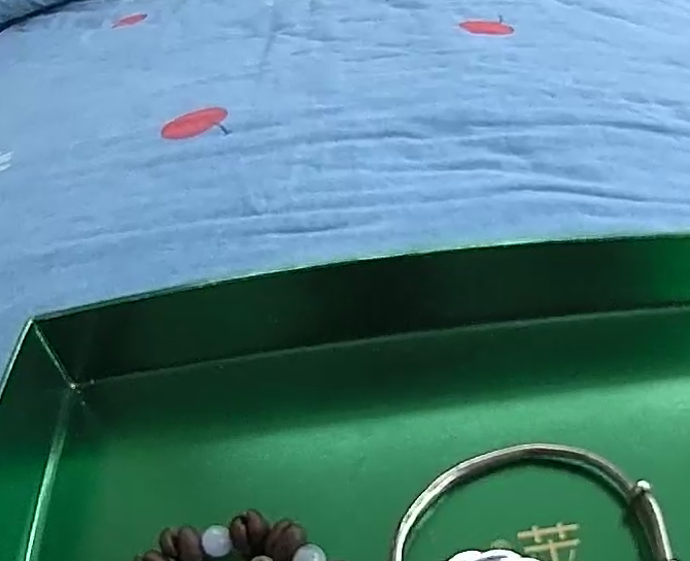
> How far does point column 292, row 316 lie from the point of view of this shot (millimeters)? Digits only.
194
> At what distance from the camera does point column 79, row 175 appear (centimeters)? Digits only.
35.1
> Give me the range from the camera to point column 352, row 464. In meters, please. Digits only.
0.166
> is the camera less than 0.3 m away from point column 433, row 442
yes
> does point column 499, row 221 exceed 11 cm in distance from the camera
yes
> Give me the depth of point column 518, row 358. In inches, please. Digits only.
7.3
